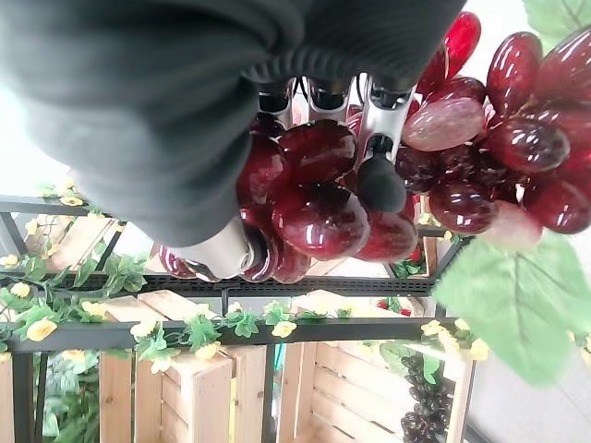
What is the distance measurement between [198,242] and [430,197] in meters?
0.12

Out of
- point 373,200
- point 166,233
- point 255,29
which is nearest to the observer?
point 255,29

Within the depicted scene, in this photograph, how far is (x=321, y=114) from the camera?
0.14 m

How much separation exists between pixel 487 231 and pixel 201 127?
141mm

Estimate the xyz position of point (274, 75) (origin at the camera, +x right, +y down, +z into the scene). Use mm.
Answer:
(-2, -38, 69)

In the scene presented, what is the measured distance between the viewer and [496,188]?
145 millimetres

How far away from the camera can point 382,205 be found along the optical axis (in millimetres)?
111

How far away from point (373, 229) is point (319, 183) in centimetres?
2.9

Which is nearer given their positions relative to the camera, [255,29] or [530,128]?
[255,29]

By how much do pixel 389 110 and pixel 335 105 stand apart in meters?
0.03

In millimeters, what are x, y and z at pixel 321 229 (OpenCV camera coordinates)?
(13, -2, 95)

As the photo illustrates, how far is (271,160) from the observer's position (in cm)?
10.4

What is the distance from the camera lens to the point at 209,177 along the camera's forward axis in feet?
0.21

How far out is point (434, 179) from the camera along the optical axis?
0.14 metres

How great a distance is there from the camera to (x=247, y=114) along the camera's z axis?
0.06 metres

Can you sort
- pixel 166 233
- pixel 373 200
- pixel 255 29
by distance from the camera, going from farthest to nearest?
pixel 373 200
pixel 166 233
pixel 255 29

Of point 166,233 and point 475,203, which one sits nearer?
point 166,233

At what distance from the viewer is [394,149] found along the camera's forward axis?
0.400ft

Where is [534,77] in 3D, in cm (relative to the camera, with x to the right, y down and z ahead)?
(11.3, -7.1, 12.9)

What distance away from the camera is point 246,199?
0.362 ft

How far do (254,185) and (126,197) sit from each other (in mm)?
49

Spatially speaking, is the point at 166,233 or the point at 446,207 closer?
the point at 166,233

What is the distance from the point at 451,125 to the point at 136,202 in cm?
13.2
